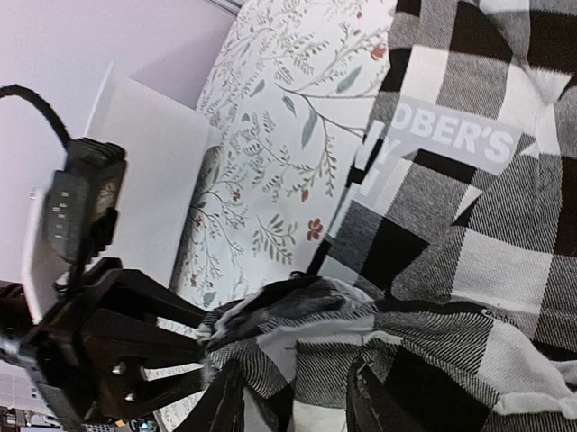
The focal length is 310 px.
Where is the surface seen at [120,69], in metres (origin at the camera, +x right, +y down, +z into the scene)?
(-0.319, -0.272, 0.473)

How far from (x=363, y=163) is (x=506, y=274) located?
0.354 ft

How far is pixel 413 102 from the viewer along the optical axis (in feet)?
0.53

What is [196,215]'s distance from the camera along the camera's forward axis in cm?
39.7

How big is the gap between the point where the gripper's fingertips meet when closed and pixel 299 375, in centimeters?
1.2

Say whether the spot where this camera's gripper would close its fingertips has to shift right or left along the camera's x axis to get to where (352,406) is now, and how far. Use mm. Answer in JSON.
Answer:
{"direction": "right", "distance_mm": 18}

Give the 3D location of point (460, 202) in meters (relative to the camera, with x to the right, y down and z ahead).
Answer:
(0.080, -0.005, 0.130)

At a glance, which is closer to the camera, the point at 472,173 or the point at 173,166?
the point at 472,173

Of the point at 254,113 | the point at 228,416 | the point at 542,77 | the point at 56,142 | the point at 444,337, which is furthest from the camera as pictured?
the point at 56,142

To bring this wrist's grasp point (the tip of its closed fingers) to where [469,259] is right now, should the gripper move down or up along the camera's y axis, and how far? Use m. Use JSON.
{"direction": "up", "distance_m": 0.034}

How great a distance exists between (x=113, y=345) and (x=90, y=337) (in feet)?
0.04

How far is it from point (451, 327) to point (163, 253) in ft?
1.14

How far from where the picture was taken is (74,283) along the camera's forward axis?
13.2cm

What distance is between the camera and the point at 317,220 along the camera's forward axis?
228 millimetres

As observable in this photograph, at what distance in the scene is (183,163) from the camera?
0.36 metres

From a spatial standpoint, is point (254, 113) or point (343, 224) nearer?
point (343, 224)

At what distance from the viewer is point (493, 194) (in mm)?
108

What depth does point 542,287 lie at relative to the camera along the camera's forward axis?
0.09 meters

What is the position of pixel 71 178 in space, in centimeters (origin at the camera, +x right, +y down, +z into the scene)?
(-8.8, -1.4, 10.1)

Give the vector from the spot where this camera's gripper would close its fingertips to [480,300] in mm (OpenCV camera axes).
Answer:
(75, -18, 10)

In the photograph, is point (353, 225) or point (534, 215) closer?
point (534, 215)

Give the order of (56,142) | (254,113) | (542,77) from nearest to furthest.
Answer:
(542,77) < (254,113) < (56,142)

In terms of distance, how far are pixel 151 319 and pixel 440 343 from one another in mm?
147

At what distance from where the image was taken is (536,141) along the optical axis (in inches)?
3.80

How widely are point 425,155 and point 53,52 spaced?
1.987 feet

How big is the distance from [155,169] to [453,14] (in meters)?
0.33

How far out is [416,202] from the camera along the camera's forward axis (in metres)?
0.15
